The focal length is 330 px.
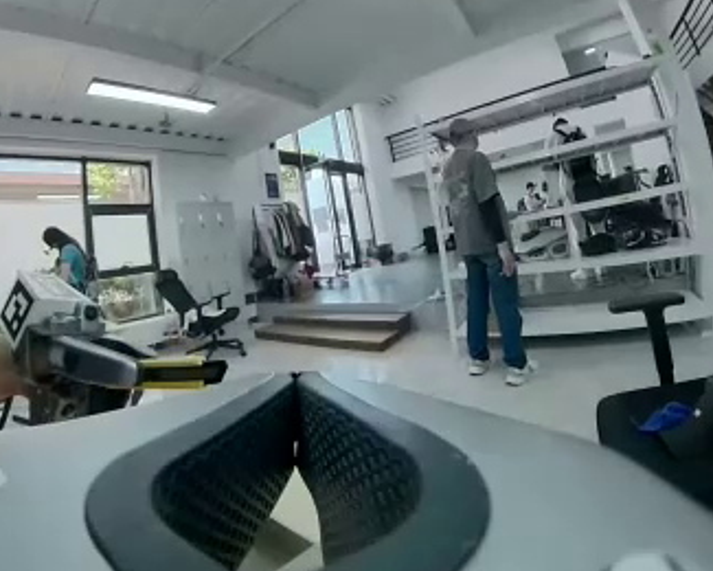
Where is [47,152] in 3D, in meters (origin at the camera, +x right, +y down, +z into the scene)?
(-3.630, -1.421, 2.645)

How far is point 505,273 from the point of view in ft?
6.516

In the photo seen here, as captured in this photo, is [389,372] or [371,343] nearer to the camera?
[389,372]

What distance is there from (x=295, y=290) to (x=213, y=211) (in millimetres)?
1772

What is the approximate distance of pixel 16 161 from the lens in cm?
242.3

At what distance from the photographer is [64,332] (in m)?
0.253

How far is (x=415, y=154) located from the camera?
5.319 meters

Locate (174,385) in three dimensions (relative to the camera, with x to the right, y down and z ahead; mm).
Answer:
(-149, 90, 255)

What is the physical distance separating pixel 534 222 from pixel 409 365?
1539 mm

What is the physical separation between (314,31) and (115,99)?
2255mm

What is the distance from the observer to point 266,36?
2204 mm

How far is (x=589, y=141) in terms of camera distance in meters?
2.012

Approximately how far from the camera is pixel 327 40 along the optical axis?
2478mm

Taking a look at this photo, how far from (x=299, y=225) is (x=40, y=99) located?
407.3cm

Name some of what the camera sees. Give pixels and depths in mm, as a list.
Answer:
- knife (176, 367): 254 mm
- standing person (485, 240): 2021 mm

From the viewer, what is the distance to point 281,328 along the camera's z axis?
4046 mm

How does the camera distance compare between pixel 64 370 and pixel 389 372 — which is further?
pixel 389 372
